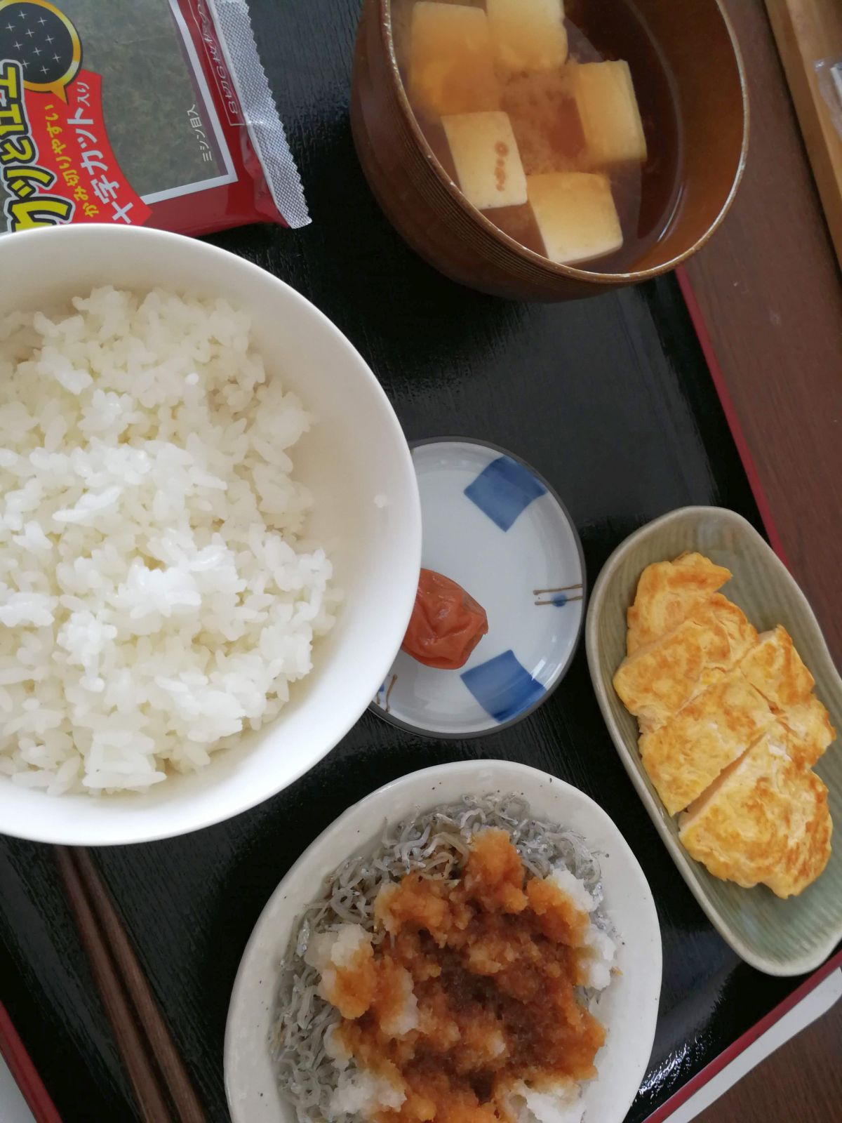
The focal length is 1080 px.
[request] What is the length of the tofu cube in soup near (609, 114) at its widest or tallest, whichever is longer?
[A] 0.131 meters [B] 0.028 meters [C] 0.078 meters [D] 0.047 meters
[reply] B
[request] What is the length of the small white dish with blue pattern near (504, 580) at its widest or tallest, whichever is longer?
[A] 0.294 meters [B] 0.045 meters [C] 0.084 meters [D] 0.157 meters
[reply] C
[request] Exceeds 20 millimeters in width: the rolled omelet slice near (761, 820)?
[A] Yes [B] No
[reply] A
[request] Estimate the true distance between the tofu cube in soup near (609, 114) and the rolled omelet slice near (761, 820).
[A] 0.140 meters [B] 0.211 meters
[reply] B
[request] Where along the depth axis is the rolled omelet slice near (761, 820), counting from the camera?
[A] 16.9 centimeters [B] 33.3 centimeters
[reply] B
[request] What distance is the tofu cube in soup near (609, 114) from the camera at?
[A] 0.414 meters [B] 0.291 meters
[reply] B
